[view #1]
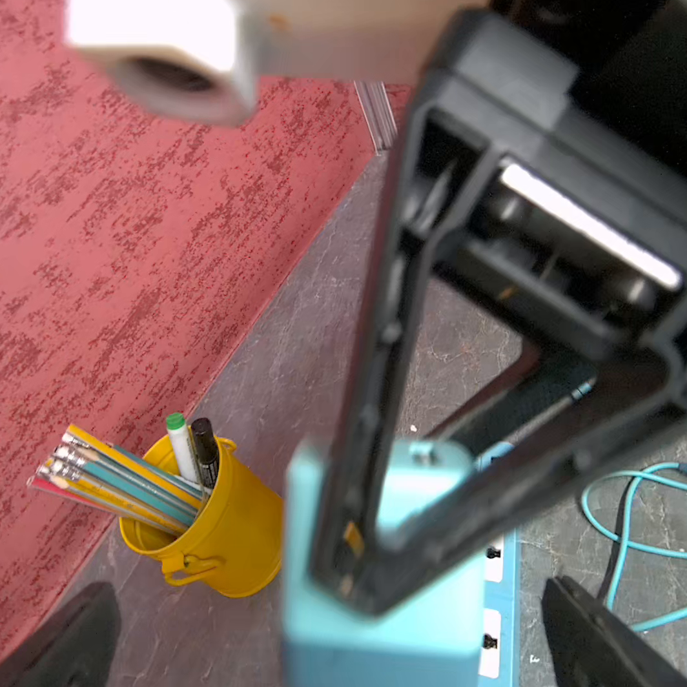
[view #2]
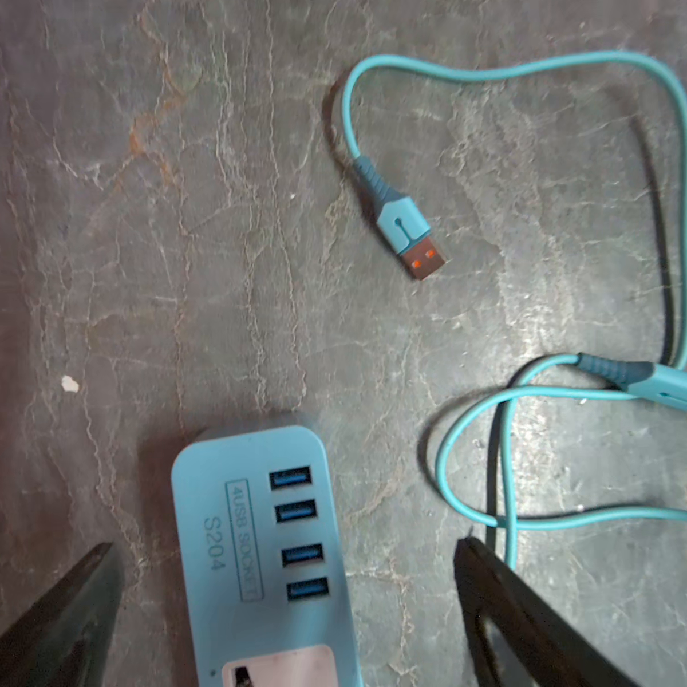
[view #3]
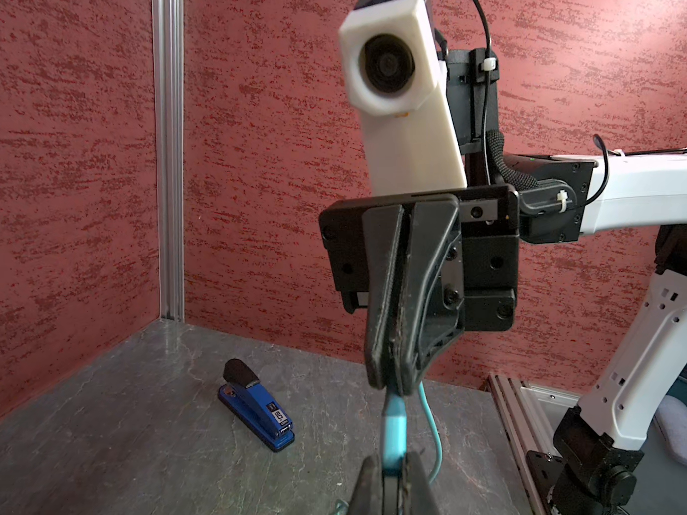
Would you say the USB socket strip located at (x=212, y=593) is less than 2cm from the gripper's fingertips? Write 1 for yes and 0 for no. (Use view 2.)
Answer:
0
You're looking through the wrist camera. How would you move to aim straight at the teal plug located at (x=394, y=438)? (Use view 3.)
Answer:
0.1cm to the right, 0.8cm up
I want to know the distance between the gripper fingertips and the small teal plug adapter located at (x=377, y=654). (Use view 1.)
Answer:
approximately 1.7cm
